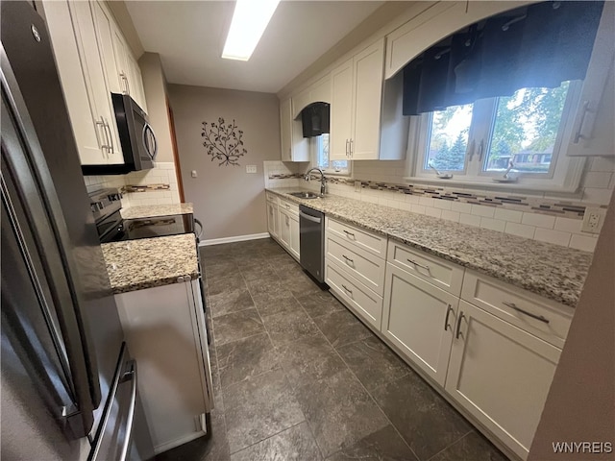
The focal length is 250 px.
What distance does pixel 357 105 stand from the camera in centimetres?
225

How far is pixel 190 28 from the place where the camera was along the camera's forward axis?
205 centimetres

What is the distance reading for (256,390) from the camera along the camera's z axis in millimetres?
1527

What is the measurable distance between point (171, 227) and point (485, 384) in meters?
2.10

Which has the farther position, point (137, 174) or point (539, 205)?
point (137, 174)

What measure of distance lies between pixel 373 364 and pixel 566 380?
1.37 m

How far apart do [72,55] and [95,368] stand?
1321 mm

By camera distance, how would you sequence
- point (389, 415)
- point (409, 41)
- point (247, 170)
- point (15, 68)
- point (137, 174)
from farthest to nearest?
point (247, 170) > point (137, 174) > point (409, 41) > point (389, 415) > point (15, 68)

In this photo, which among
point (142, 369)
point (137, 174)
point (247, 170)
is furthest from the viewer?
point (247, 170)

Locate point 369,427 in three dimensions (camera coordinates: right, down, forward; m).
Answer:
(0.33, 1.05, 1.31)

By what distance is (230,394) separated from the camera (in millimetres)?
1506

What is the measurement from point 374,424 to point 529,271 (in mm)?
1089

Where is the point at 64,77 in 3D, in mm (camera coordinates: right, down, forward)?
(-971, -613, 984)

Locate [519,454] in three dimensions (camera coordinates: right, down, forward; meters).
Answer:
(0.94, 0.99, 1.09)

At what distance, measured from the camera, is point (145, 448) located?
95cm

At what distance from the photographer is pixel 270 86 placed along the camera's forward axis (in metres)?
3.60

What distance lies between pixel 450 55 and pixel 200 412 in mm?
2548

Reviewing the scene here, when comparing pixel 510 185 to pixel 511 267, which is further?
pixel 510 185

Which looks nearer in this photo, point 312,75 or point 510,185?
point 510,185

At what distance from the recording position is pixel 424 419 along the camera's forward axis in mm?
1354

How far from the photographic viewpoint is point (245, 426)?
131cm

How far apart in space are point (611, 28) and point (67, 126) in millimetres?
1765

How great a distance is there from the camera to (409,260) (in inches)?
59.4
